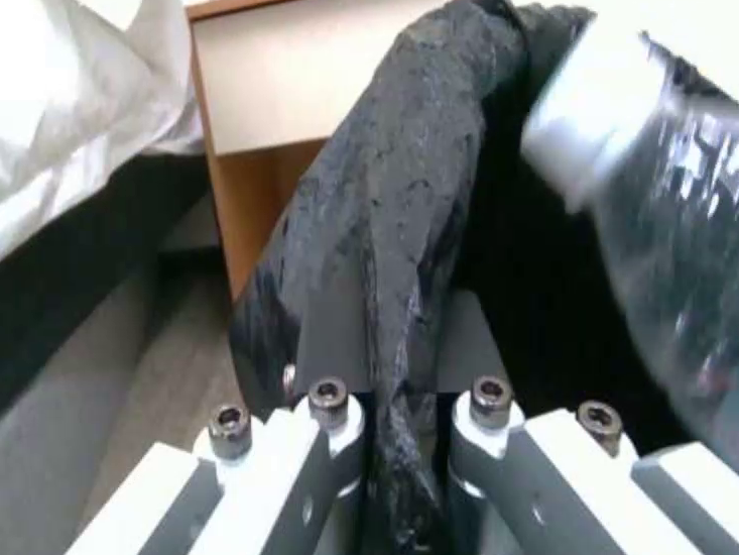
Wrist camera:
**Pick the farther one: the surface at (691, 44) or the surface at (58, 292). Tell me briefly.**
The surface at (691, 44) lies farther out.

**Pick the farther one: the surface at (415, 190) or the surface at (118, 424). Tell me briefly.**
The surface at (118, 424) lies farther out.

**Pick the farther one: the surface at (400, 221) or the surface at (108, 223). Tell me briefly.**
The surface at (108, 223) lies farther out.

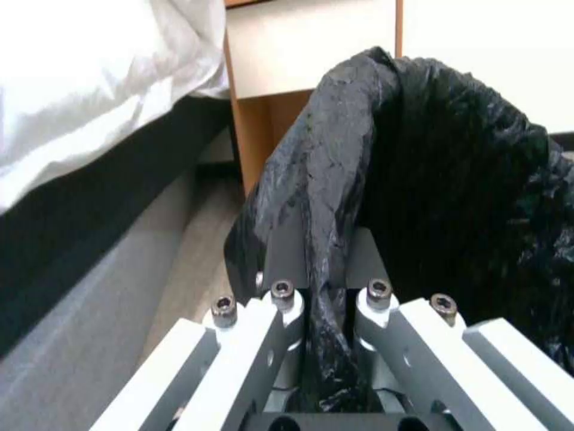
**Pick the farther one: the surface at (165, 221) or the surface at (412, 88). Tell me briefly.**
The surface at (165, 221) lies farther out.

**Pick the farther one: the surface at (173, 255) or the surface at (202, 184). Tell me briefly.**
The surface at (202, 184) lies farther out.

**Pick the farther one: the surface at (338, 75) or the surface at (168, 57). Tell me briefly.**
The surface at (168, 57) lies farther out.

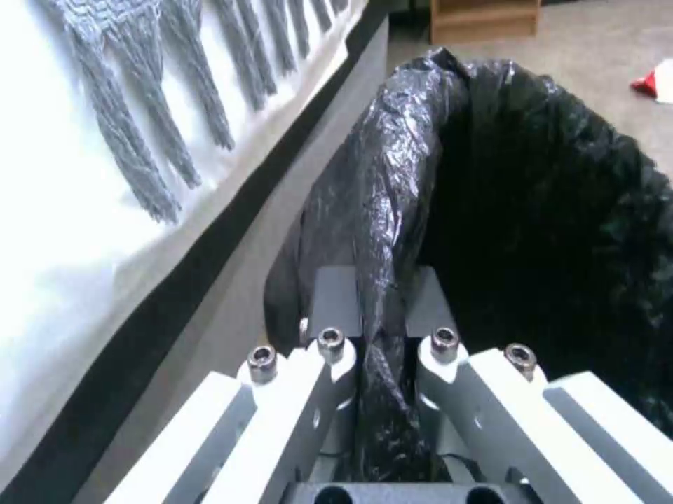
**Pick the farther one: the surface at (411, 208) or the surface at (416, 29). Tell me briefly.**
The surface at (416, 29) lies farther out.

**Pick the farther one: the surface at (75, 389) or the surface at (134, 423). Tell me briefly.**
The surface at (134, 423) lies farther out.

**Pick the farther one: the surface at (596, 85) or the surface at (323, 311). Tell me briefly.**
The surface at (596, 85) lies farther out.

